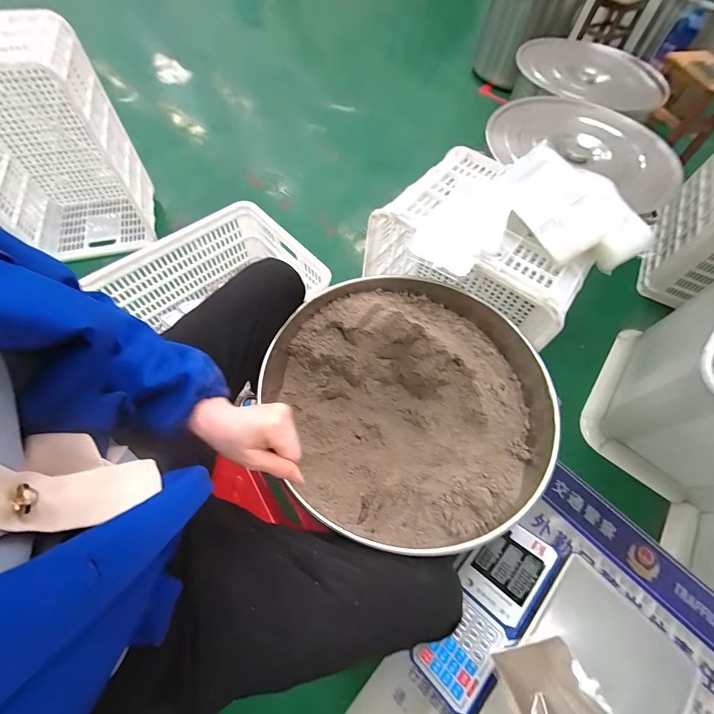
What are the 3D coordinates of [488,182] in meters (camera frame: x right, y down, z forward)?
(0.296, -0.394, 0.773)

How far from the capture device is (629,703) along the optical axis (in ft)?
1.55

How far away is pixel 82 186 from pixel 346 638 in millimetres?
1885

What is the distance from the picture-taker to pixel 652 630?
1.763 ft

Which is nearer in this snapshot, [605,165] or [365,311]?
[365,311]

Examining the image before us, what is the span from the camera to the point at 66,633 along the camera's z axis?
183mm

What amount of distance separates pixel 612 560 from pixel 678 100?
236.8cm

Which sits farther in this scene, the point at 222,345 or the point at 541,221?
the point at 541,221

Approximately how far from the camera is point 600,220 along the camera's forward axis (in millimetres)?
615

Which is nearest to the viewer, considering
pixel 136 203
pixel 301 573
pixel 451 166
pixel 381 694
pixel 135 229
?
pixel 301 573

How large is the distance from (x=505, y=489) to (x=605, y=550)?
310 millimetres

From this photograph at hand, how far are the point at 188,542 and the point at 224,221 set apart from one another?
3.102 feet

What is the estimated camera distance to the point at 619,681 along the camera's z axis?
0.49 metres

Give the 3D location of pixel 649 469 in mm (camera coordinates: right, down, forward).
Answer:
(936, 360, 1096)

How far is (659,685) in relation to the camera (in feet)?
1.61

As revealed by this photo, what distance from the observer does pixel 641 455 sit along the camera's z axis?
1091mm

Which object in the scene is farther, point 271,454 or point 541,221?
point 541,221

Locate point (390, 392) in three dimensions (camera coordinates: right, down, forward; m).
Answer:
(0.076, 0.080, 0.765)

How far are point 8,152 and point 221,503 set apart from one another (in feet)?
5.73

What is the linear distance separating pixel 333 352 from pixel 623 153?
3.495 ft

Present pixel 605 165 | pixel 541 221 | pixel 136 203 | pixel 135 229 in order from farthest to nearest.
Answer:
pixel 135 229 → pixel 136 203 → pixel 605 165 → pixel 541 221

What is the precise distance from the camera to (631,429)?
1052 millimetres

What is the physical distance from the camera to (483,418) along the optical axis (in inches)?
24.61
